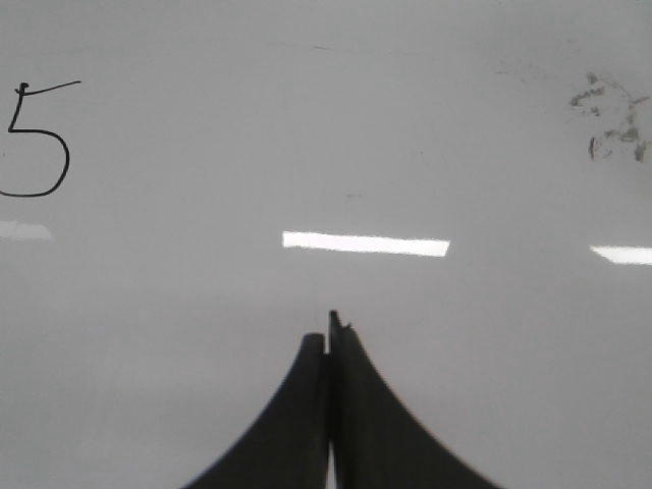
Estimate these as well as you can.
At what distance from the camera does the surface at (x=575, y=68) appear?

approximately 33.8 cm

Distance of the surface at (x=174, y=332) relative to the surface at (x=575, y=68)?

approximately 31.5 cm

Say the depth of the surface at (x=583, y=473).

approximately 31.2 cm

